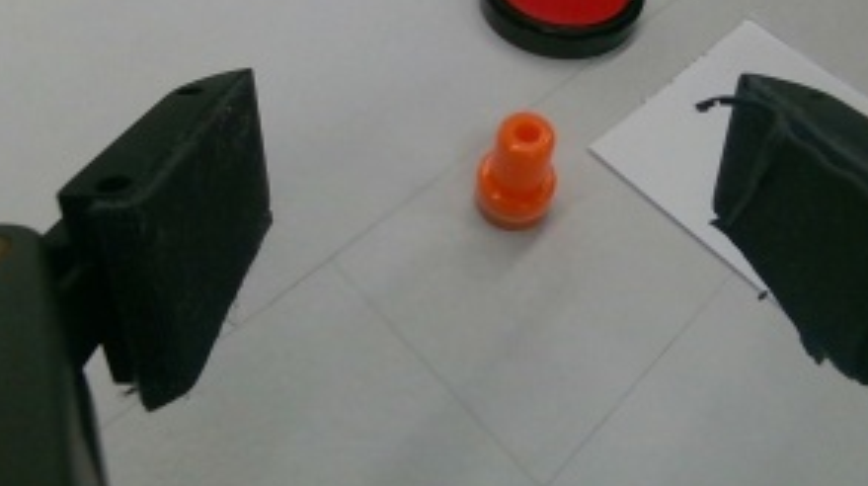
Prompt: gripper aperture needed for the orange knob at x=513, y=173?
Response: 2.5 centimetres

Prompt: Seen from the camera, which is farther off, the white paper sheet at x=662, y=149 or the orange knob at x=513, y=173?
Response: the white paper sheet

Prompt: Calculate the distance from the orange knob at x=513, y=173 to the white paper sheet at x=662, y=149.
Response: 7.1 centimetres

